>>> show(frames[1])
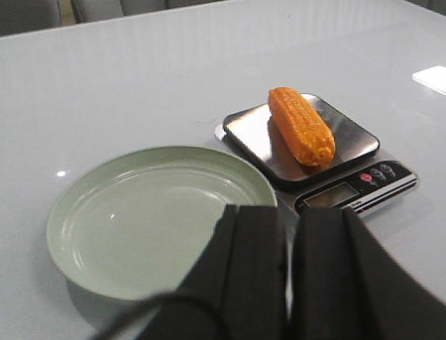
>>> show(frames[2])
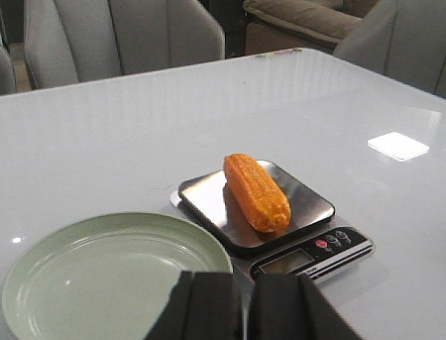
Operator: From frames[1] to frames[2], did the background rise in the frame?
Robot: no
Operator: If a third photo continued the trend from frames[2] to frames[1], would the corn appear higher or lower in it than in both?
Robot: higher
